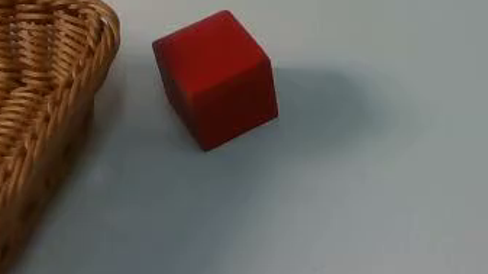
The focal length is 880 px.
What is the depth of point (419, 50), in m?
0.547
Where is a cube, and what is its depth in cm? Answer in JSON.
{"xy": [215, 76], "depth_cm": 47.2}
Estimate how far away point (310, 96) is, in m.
0.527
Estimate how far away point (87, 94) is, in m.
0.460
